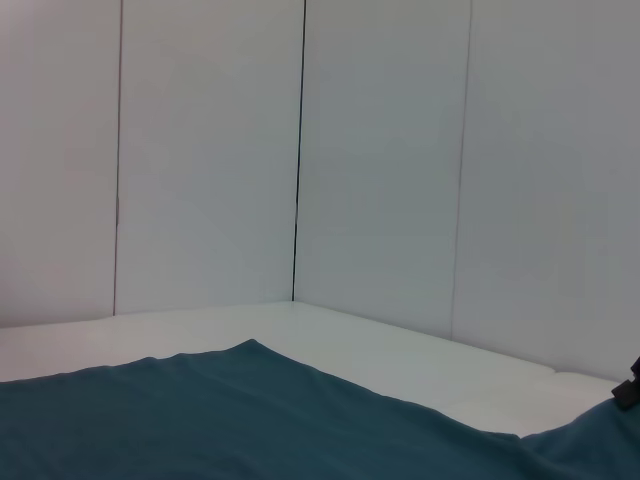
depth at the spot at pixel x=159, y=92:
104.6 centimetres.
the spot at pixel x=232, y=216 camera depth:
116.6 centimetres.
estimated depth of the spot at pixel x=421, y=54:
104.8 centimetres.
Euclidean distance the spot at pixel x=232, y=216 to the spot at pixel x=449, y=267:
42.1 centimetres.
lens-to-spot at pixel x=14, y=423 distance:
54.4 centimetres.
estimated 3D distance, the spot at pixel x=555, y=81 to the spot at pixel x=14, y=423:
80.0 centimetres.
